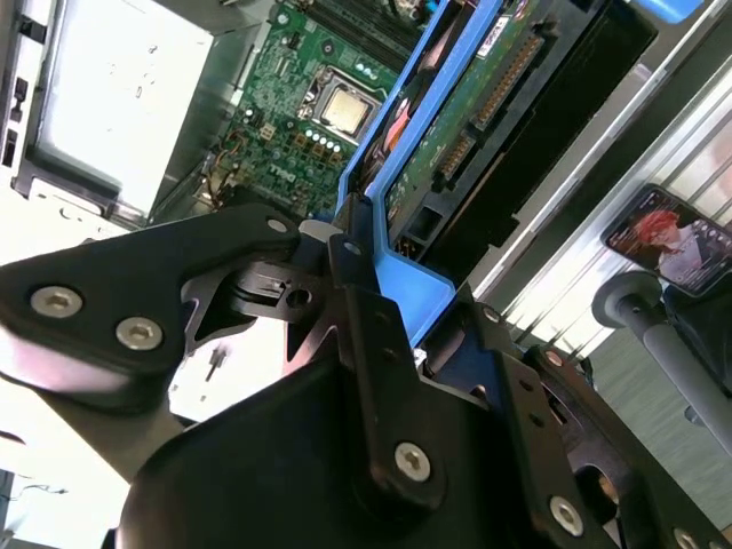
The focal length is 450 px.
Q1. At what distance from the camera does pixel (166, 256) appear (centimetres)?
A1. around 8.5 cm

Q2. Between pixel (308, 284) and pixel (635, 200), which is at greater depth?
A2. pixel (635, 200)

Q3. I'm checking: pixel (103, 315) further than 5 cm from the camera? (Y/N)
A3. Y

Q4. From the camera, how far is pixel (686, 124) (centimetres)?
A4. around 44.1 cm

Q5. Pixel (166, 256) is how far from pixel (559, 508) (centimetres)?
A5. around 7.9 cm

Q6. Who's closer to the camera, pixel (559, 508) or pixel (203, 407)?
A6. pixel (559, 508)

